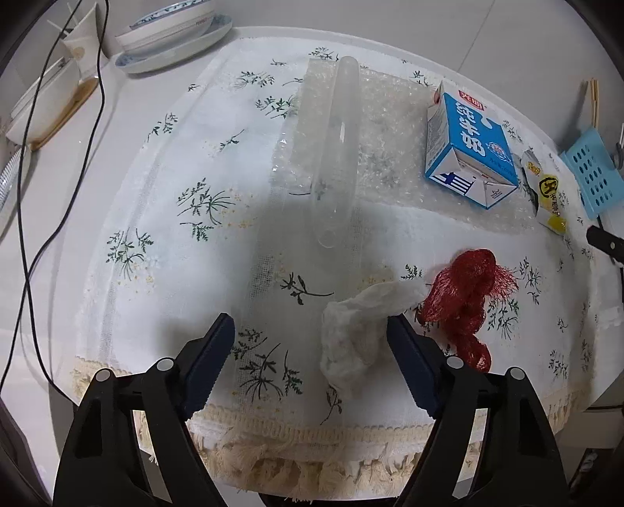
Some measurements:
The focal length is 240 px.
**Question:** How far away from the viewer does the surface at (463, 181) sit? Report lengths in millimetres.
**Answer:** 143 millimeters

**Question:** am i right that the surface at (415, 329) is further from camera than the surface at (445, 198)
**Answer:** nope

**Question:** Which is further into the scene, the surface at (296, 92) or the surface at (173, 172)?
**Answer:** the surface at (296, 92)

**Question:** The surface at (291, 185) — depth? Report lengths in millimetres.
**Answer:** 151 millimeters

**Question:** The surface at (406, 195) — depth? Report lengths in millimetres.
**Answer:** 158 millimeters

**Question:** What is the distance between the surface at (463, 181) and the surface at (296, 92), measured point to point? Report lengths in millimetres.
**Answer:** 162 millimeters

